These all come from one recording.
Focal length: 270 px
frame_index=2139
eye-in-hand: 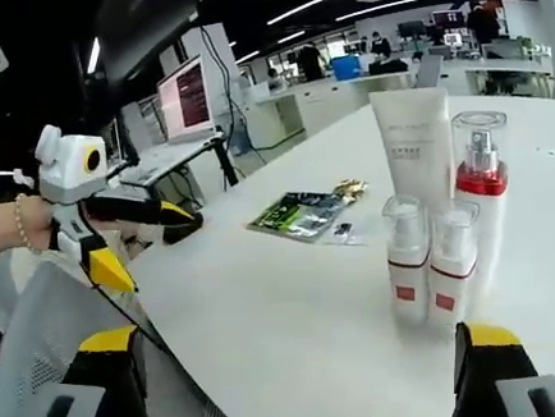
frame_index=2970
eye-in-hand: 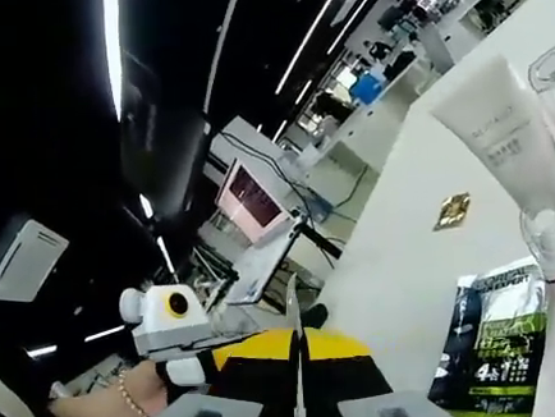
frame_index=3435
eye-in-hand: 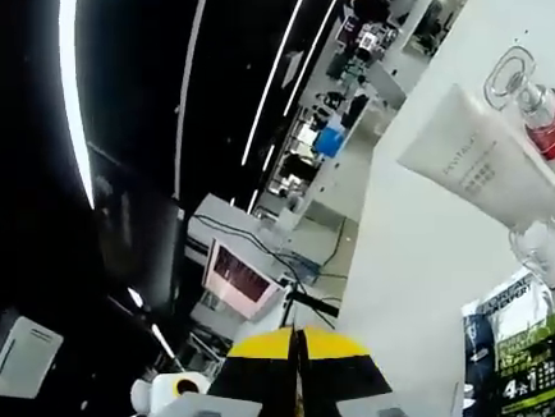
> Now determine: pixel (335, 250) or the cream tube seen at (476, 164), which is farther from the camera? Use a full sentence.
Of pixel (335, 250) and the cream tube seen at (476, 164), the one with the larger depth is pixel (335, 250).
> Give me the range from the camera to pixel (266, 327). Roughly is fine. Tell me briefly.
Pixel (266, 327) has a depth from the camera of 71 cm.
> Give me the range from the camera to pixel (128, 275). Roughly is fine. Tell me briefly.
The image puts pixel (128, 275) at a depth of 91 cm.
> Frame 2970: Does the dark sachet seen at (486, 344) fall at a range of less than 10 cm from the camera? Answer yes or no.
no
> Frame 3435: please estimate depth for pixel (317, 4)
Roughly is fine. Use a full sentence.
Seen from the camera, pixel (317, 4) lies at a depth of 428 cm.
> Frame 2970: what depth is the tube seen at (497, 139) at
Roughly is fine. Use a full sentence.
The z-distance from the camera to the tube seen at (497, 139) is 11 cm.
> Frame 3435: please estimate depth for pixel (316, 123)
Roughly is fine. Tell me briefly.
The image puts pixel (316, 123) at a depth of 557 cm.
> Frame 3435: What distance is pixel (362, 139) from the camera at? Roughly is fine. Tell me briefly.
The image puts pixel (362, 139) at a depth of 274 cm.
